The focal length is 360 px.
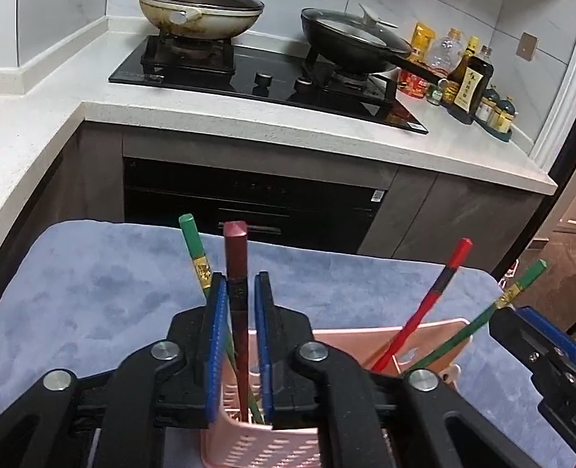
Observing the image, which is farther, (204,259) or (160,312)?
(160,312)

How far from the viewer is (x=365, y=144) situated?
0.697 metres

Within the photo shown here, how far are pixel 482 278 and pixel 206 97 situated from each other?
2.023 ft

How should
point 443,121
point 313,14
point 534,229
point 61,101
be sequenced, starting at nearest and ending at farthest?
point 61,101
point 313,14
point 443,121
point 534,229

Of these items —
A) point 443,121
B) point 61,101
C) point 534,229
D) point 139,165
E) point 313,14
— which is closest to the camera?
point 61,101

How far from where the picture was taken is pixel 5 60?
442mm

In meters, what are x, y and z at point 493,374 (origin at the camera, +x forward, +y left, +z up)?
(0.375, -0.267, -0.186)

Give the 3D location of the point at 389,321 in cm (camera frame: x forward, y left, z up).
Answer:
(41.4, -12.5, -10.8)

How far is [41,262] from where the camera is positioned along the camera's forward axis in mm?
349

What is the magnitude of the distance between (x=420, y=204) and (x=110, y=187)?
73.8 centimetres

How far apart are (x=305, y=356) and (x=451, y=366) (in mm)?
229

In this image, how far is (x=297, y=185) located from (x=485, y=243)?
0.700m

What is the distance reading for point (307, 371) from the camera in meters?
0.076

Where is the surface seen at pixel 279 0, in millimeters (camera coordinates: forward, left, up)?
(956, 5, 739)

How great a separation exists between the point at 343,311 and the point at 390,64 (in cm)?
67.6

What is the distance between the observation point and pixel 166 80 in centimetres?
65.8

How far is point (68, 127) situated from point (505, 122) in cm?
126.4

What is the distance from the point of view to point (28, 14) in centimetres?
43.3

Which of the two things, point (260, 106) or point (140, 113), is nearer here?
point (140, 113)

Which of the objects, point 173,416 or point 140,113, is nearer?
point 173,416

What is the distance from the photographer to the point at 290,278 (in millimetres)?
439

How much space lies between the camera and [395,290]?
0.465 metres

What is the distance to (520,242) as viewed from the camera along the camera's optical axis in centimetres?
109.0
